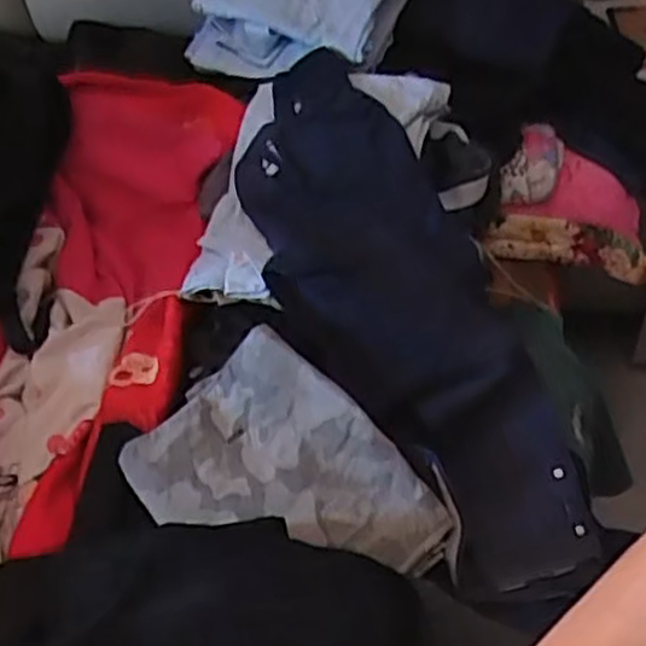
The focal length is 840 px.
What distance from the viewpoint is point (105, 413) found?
879mm

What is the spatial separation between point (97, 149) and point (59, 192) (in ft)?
0.244

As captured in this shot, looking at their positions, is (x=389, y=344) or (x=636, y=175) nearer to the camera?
(x=389, y=344)

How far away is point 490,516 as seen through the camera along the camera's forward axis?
31.52 inches

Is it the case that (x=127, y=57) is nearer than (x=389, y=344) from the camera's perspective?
No

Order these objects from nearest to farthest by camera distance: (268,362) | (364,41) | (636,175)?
(268,362)
(364,41)
(636,175)

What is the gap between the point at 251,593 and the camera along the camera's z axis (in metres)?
0.612

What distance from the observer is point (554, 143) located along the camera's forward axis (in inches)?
42.50

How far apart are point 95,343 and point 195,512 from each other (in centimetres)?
28.0

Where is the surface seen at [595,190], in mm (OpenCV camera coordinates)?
(358, -175, 1108)

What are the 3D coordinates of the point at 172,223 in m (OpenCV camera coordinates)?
(-0.205, -0.134, 1.133)

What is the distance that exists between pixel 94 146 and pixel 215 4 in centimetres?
25.9

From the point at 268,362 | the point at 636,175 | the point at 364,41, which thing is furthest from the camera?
the point at 636,175

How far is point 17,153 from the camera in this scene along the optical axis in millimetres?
1037

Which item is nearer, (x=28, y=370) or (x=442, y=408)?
(x=442, y=408)

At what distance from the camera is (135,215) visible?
3.671 ft

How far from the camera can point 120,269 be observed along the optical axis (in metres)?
1.175

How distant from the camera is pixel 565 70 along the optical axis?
1112 mm

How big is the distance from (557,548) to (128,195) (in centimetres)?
67.8

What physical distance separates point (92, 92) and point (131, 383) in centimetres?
41.3

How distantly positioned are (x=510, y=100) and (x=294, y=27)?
295 mm

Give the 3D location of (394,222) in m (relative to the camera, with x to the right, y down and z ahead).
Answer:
(0.084, -0.118, 0.989)

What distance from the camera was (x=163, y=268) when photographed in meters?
1.189
